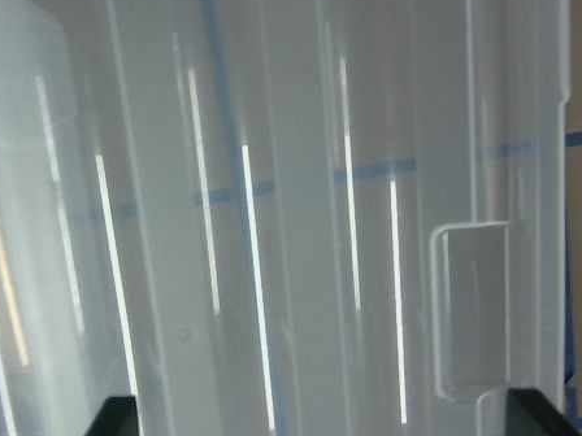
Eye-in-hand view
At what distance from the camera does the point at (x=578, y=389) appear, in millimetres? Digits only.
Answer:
509
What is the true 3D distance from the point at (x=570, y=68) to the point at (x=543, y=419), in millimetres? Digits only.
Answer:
379
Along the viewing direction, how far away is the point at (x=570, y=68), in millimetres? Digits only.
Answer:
443
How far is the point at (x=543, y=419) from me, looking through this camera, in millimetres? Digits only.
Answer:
132
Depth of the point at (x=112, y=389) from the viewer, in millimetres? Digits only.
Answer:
358
